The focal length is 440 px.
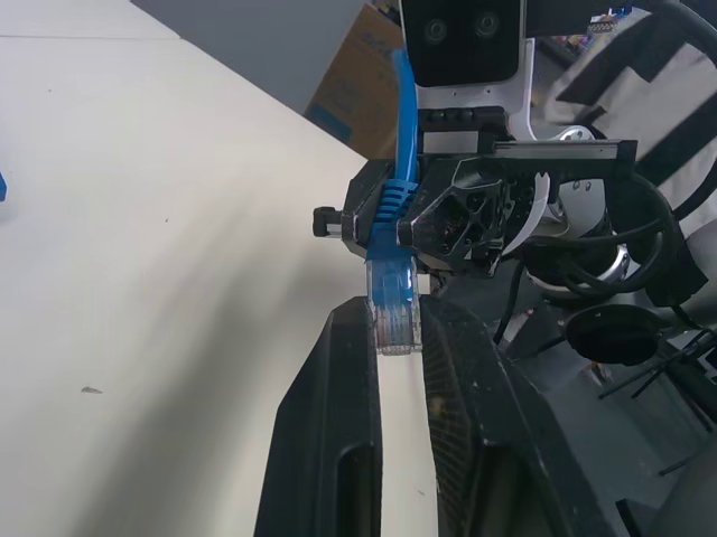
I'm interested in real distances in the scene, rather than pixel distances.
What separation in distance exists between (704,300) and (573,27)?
20.7 cm

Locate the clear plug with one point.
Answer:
[392,304]

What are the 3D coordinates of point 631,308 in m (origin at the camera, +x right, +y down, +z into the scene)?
(0.155, 0.022, 0.249)

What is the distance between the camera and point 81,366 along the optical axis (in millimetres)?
166

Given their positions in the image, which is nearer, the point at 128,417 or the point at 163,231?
the point at 128,417

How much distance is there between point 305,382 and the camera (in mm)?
69

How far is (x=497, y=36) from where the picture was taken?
0.14 meters

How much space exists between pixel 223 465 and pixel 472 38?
0.584 feet

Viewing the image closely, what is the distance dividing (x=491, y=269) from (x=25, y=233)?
0.20m

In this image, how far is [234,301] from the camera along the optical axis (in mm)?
241

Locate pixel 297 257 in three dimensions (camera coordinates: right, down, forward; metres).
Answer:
(-0.042, -0.009, 0.307)

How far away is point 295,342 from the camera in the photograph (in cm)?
24.4

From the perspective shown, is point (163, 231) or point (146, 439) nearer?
point (146, 439)

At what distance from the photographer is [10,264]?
0.590 ft

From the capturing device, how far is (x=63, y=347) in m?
0.17

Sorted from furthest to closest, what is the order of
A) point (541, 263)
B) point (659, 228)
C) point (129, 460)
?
point (541, 263), point (659, 228), point (129, 460)

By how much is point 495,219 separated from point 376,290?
58 mm

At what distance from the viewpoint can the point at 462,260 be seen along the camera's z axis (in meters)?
0.13
